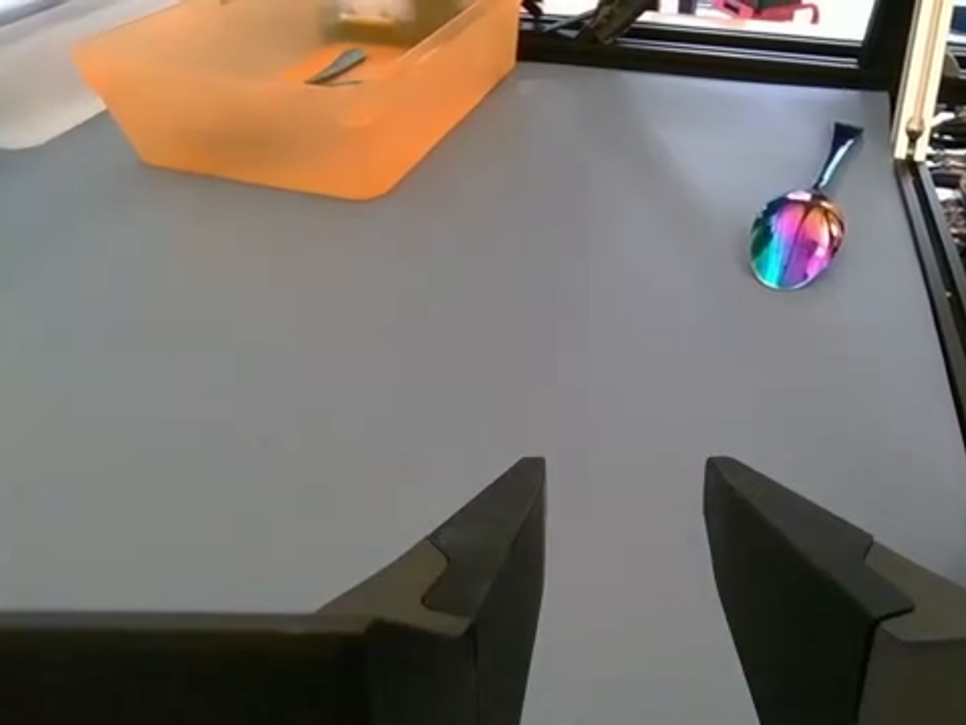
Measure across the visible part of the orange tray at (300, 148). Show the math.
True size ≈ 21.5 cm
Opposite edges: (105, 99), (479, 99)
Size in the image = 479 − 105 = 374 px
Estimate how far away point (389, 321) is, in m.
0.293
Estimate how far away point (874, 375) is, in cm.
27.1
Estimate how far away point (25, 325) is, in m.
0.289
